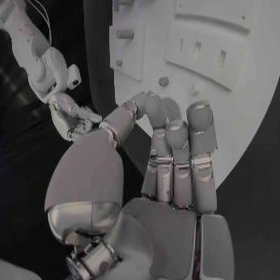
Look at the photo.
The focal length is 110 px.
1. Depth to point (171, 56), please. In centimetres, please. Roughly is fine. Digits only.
16
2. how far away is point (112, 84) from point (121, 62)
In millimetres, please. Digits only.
144
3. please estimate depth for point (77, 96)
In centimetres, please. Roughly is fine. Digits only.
131
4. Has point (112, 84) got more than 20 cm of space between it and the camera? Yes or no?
Yes
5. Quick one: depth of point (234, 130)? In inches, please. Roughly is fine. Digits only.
5
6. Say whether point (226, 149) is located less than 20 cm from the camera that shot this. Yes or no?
Yes
